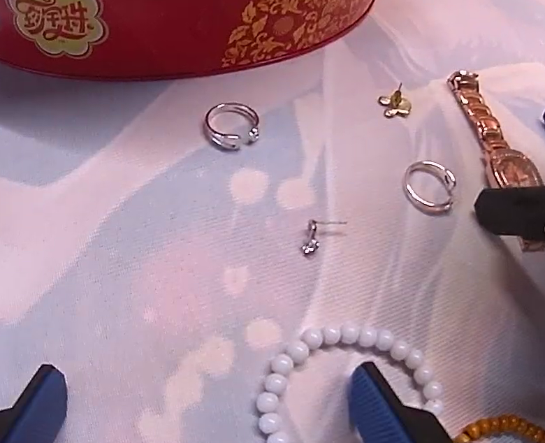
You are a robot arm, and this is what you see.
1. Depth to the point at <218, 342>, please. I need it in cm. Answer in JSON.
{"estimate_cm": 11.9}
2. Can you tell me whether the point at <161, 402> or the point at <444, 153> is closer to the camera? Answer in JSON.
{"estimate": "point at <161, 402>"}
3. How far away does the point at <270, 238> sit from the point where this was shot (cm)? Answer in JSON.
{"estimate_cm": 13.7}
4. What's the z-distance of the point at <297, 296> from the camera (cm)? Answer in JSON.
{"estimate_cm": 12.9}
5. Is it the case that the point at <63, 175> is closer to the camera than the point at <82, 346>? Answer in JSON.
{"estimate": false}
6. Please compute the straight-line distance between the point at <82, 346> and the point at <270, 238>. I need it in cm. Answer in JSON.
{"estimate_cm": 6.7}
